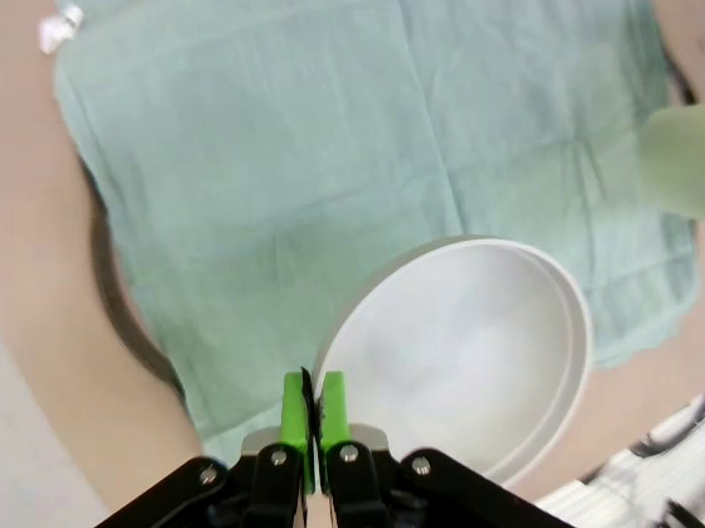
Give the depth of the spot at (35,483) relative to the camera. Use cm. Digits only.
26.9

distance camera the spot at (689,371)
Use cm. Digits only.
36.8

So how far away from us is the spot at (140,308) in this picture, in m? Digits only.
0.244

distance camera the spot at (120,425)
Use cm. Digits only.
27.1

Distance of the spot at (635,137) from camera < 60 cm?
Yes

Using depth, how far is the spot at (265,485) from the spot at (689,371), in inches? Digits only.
18.0

